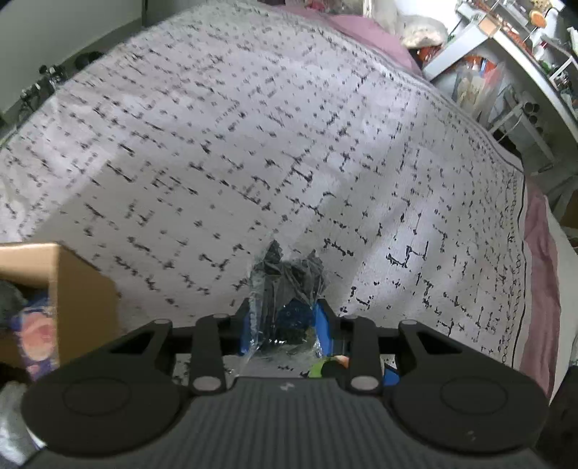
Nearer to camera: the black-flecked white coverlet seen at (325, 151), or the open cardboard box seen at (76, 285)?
The open cardboard box.
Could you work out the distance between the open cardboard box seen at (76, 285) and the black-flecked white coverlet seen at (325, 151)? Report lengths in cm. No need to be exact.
25 cm.
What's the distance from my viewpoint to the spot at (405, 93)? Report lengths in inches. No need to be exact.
15 in.
